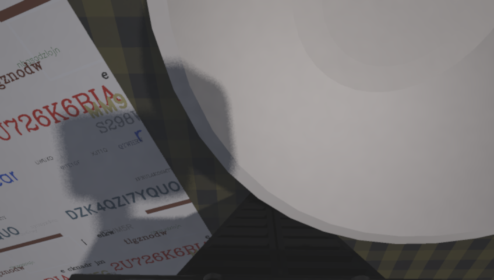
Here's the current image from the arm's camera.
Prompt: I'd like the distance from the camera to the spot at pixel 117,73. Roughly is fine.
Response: 9 cm

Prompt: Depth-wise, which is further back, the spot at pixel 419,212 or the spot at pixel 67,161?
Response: The spot at pixel 67,161

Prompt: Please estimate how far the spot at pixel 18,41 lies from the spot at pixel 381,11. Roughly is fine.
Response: 11 cm

